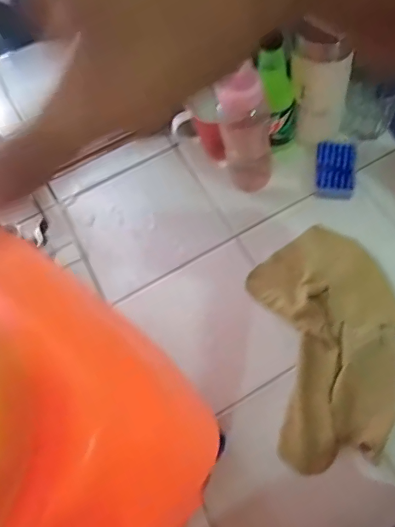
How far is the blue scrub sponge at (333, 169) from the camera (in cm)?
65.5
